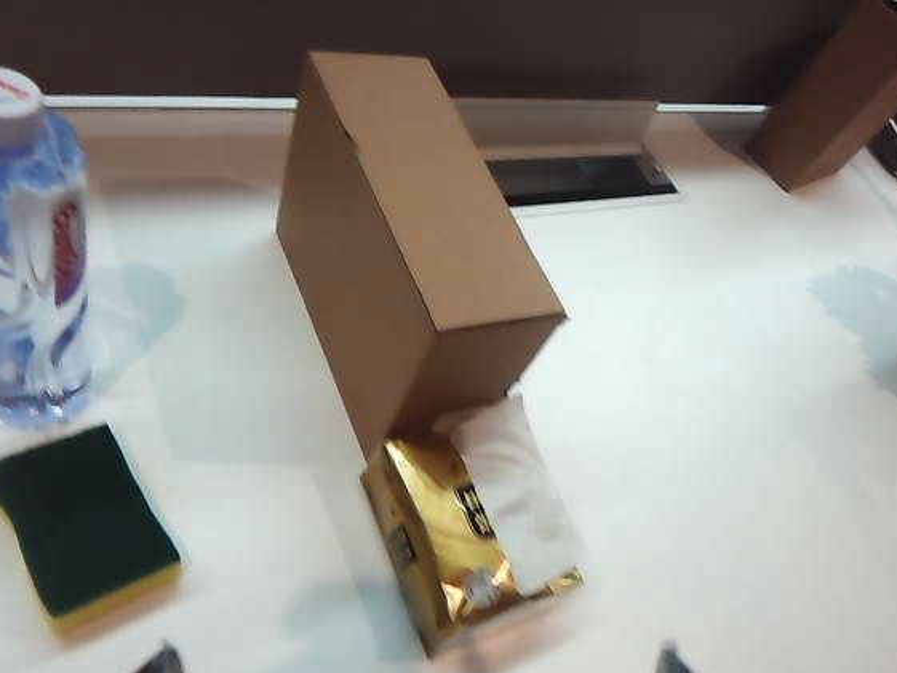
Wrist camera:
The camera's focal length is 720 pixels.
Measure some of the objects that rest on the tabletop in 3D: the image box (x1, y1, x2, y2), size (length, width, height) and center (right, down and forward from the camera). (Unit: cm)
brown cardboard box: [278, 53, 564, 456]; [23.1, 8.7, 17.6]; [-4.0, -4.5, 52.9] cm
gold tissue pack: [363, 435, 582, 657]; [13.0, 8.3, 6.6]; [0.3, 13.4, 48.1] cm

